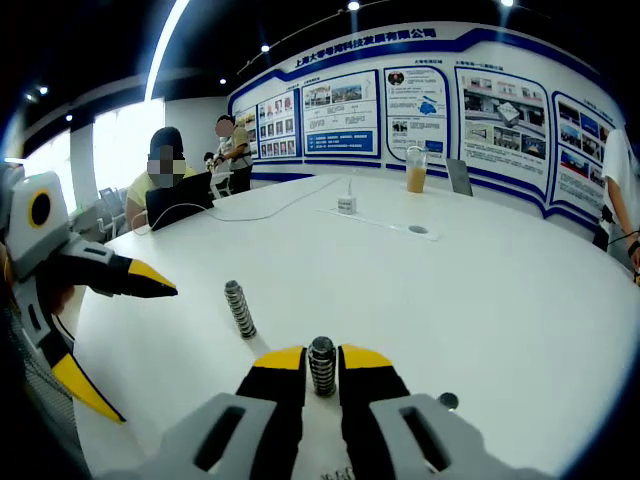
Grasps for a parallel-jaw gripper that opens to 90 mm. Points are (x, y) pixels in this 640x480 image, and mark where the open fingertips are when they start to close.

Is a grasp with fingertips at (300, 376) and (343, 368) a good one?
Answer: Yes

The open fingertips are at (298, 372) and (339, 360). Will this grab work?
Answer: Yes

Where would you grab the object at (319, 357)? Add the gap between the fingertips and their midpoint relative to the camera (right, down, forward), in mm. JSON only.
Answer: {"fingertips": [[284, 376], [358, 366]], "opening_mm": 47, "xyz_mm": [-1, 78, 114]}

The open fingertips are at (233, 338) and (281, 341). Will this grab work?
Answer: No

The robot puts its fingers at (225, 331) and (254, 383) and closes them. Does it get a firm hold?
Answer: No

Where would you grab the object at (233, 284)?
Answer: [[219, 313], [264, 312]]

